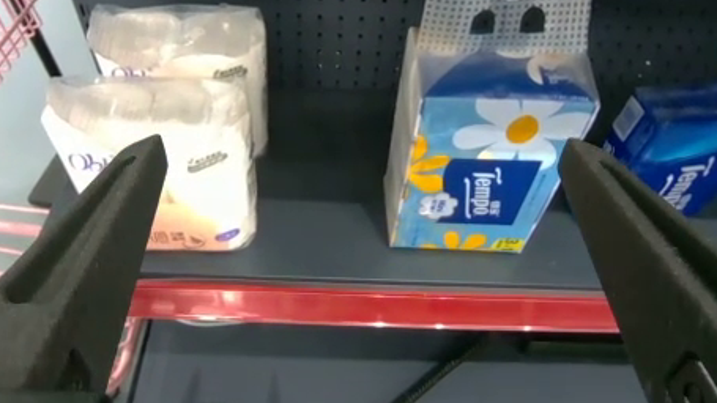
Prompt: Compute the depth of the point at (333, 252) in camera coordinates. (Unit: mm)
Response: I'd estimate 517 millimetres.

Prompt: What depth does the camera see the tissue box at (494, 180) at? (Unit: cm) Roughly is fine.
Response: Depth: 44 centimetres.

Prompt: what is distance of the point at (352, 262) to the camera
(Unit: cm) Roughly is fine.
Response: About 51 centimetres from the camera.

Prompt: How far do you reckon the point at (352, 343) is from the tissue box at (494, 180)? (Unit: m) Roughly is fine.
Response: The distance is about 0.51 metres.

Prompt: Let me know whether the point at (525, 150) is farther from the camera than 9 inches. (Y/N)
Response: Y.

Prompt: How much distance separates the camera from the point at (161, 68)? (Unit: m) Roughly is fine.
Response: Roughly 0.46 metres from the viewpoint.

